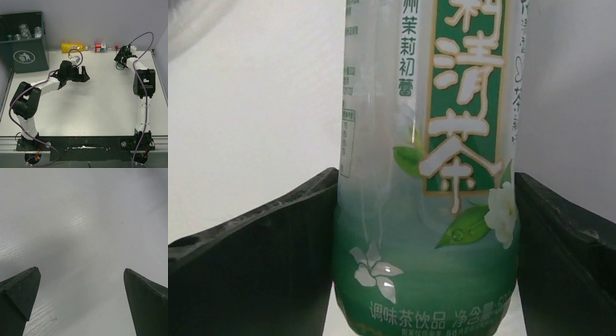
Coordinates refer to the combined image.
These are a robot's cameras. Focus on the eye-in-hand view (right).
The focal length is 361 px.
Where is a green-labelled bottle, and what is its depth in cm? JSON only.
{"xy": [431, 104], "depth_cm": 9.3}
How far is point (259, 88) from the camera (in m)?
0.179
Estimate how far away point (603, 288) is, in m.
0.070
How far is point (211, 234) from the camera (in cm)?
8.1
